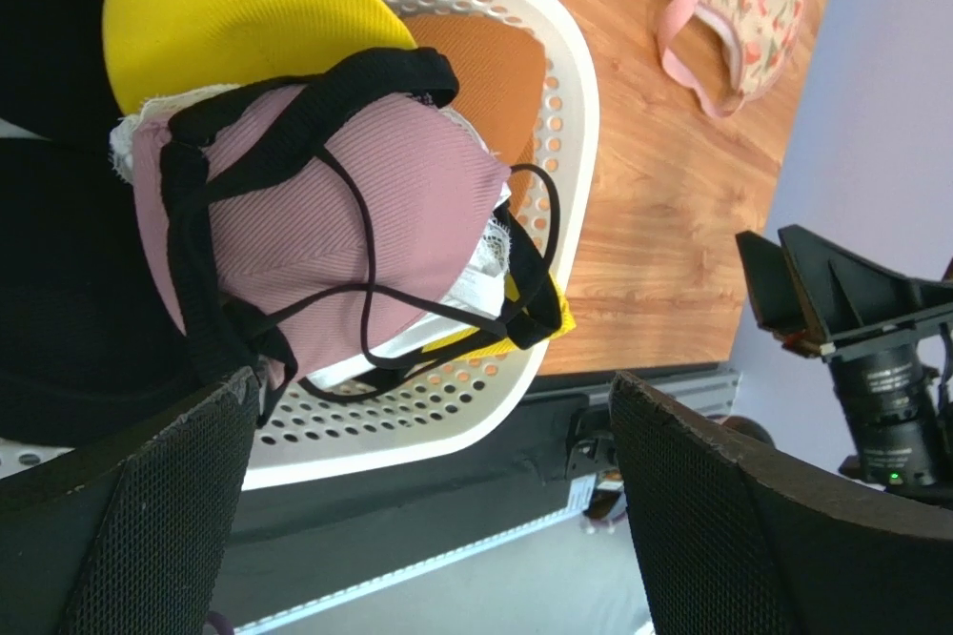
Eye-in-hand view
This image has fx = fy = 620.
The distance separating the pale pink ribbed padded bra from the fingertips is 9.5 cm.
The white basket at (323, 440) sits 29.4 cm from the camera.
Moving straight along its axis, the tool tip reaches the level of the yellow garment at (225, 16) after 14.1 cm.
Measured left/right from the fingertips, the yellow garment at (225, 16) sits 7.7 cm to the left.
